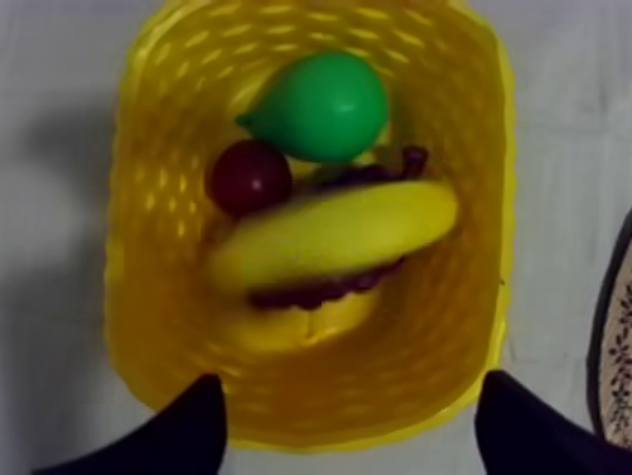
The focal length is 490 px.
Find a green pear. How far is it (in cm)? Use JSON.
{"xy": [324, 106], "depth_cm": 26.7}
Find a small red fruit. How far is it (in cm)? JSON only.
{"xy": [249, 177], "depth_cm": 28.0}
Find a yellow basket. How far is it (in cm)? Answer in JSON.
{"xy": [145, 316], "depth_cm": 23.6}
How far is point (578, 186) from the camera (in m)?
0.345
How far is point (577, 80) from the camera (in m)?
0.343
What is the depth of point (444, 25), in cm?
23.3
